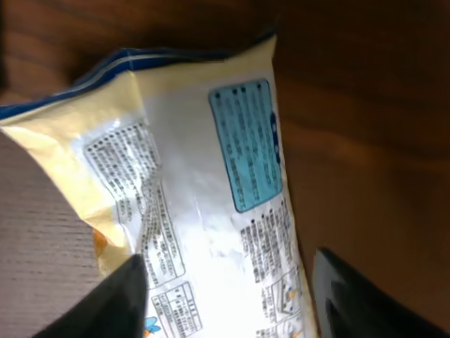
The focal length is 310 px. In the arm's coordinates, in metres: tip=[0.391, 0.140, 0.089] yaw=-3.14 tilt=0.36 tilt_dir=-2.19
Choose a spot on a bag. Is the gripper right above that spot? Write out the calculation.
Bag: pixel (152, 144)
Going straight down, the gripper lands at: (200, 226)
Offset right in the picture ≈ -0.021 m
Offset up in the picture ≈ 0.039 m
Picture right, in the arm's axes = (cos(yaw), sin(yaw)) = (cos(-3.14), sin(-3.14)) = (-1.000, -0.002)
Picture up, in the arm's axes = (-sin(yaw), cos(yaw)) = (0.002, -1.000)
Move = offset right × picture right + offset up × picture up = -0.021 × (-1.000, -0.002) + 0.039 × (0.002, -1.000) = (0.021, -0.039) m
Target = tip + move = (0.391, 0.140) + (0.021, -0.039) = (0.412, 0.101) m
Distance to move = √(0.021² + (-0.039)²) = 0.044 m
Lined up (within 0.02 m)? 0.044 ≥ 0.02, so no
